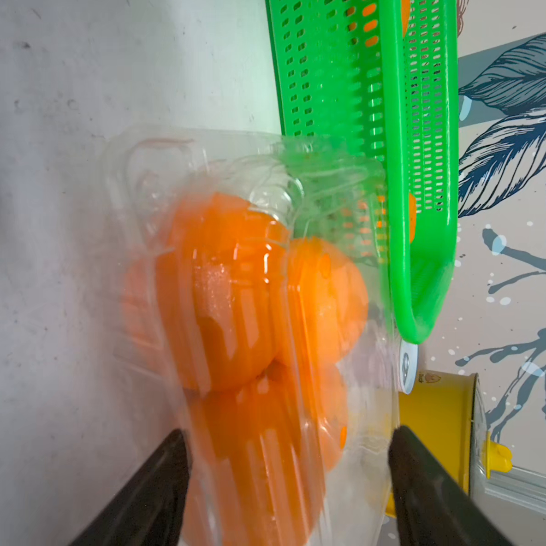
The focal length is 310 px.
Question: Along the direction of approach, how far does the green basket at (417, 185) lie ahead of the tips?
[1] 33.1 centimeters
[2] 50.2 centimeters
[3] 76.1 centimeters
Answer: 1

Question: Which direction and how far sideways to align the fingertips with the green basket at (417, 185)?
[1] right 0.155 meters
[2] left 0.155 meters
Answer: 1

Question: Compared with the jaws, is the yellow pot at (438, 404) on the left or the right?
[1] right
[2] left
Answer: 1

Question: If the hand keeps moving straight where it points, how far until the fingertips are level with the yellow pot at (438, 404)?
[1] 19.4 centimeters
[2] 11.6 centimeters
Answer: 1

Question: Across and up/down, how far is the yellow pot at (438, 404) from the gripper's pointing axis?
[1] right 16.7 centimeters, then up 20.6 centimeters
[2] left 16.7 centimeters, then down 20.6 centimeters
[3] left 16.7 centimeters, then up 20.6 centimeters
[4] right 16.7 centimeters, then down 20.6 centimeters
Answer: 4

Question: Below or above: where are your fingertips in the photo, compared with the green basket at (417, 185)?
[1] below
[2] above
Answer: 1

